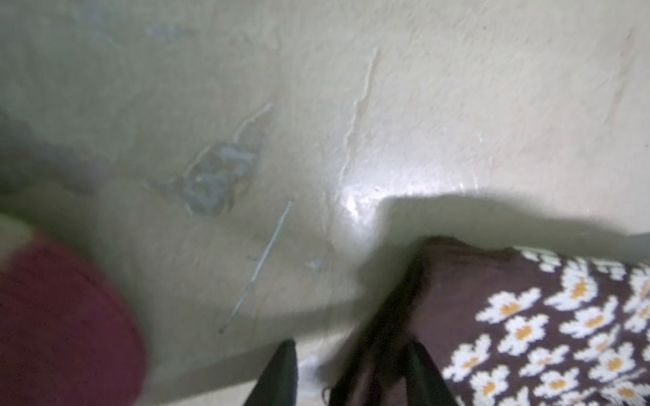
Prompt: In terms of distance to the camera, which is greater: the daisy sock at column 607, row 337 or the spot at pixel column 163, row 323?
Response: I think the daisy sock at column 607, row 337.

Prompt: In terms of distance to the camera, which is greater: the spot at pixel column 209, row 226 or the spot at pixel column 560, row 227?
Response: I think the spot at pixel column 560, row 227.

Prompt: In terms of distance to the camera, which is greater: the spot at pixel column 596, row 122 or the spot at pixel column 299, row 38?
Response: I think the spot at pixel column 596, row 122.

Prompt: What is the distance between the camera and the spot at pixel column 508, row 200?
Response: Depth: 9.0 centimeters.

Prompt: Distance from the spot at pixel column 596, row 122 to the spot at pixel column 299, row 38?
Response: Looks like 9.1 centimeters.

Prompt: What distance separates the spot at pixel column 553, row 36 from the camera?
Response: About 7.1 centimeters.

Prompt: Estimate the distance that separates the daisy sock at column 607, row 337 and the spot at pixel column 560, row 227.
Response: I get 5.2 centimeters.

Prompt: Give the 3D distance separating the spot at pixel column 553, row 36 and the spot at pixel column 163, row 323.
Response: About 11.6 centimeters.

